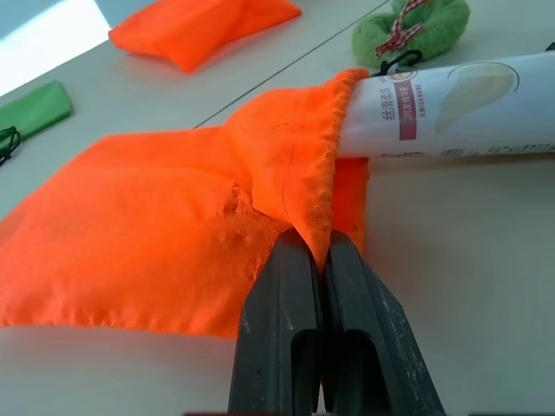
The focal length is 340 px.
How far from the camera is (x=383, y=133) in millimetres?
134

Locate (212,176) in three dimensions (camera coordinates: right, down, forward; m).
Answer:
(-0.026, -0.013, 0.138)

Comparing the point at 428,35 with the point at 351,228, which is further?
the point at 428,35

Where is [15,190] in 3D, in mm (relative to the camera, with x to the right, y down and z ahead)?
(-205, -16, 266)

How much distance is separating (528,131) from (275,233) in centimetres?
10.7

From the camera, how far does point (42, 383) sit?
0.458 ft

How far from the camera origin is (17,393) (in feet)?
0.458

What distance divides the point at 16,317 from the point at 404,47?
24.5cm

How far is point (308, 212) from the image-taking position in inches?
3.36

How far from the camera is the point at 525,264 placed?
118 mm

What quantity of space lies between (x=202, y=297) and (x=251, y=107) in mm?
86

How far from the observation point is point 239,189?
12.4 centimetres

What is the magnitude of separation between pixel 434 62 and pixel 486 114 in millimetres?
104

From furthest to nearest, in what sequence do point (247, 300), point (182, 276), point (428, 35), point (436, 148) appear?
point (428, 35)
point (436, 148)
point (182, 276)
point (247, 300)

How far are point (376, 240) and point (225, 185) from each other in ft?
0.210

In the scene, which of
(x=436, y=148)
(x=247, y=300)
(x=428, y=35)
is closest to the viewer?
(x=247, y=300)

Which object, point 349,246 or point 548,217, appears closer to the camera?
point 349,246

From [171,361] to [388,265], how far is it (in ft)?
0.293

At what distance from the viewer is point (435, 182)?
0.503 feet

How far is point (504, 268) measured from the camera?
0.119 meters

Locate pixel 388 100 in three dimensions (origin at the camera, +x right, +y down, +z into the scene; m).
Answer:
(0.044, -0.043, 0.133)

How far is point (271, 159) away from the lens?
0.372 ft
